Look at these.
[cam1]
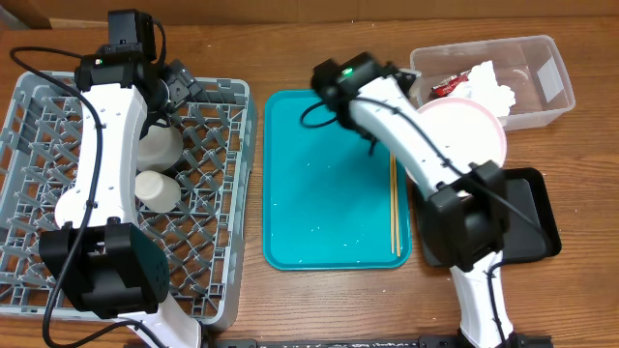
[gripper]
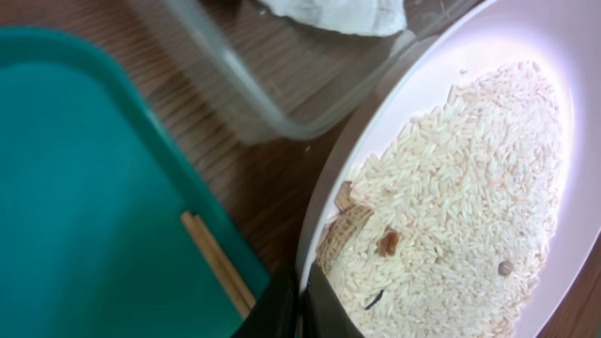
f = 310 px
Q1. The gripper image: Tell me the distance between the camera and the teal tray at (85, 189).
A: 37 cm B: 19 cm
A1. B

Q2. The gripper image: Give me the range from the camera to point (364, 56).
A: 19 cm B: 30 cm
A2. B

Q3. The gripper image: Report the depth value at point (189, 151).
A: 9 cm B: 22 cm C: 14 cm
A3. B

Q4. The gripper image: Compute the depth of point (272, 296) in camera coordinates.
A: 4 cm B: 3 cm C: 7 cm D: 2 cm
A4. C

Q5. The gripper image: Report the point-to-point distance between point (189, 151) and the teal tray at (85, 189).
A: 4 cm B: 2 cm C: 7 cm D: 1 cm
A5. C

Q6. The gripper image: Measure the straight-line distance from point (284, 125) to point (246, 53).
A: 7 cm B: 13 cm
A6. B

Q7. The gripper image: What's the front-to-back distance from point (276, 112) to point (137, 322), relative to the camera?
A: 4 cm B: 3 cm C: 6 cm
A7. A

